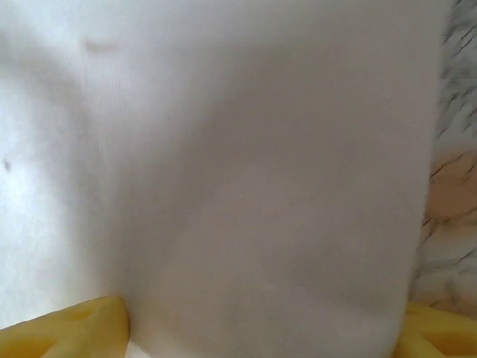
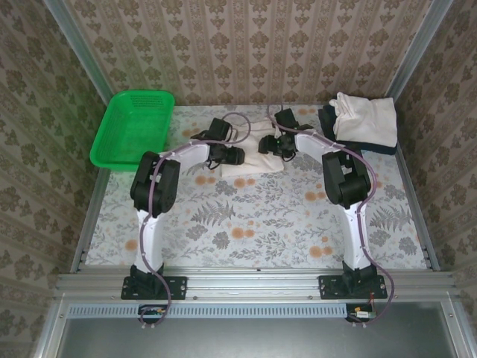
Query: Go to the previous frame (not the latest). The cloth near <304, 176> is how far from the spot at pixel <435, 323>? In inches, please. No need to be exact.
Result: around 2in
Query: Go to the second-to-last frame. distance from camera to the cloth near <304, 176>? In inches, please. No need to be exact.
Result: around 4in
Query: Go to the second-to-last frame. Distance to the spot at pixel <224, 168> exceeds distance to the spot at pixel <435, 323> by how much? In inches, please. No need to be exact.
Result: around 1in
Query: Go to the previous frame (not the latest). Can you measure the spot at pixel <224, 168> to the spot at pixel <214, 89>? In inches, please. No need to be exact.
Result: around 1in
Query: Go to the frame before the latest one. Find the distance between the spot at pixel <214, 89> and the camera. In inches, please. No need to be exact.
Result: around 4in
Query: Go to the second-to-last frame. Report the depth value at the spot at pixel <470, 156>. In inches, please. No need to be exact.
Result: around 3in
